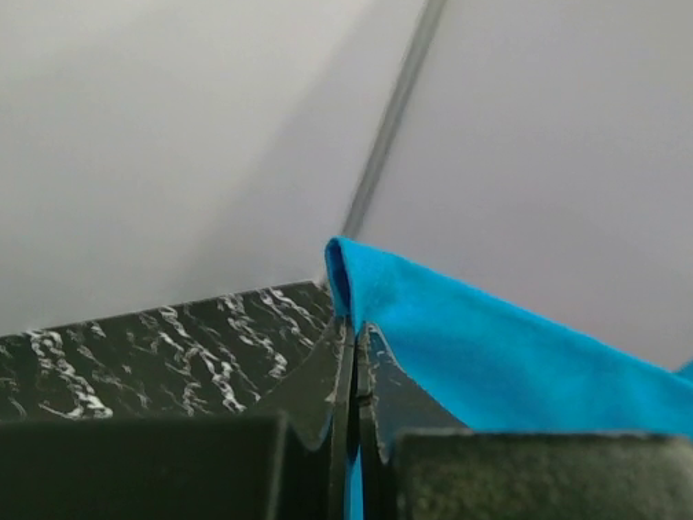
lens-to-blue cloth at (x=516, y=367) distance (mm): 177
lens-to-point at (x=409, y=208) distance (mm): 1126
lens-to-point at (x=315, y=401) distance (mm): 88
lens-to-point at (x=43, y=395) distance (mm): 758
lens-to-point at (x=677, y=33) distance (mm): 738
lens-to-point at (x=292, y=219) distance (mm): 1116
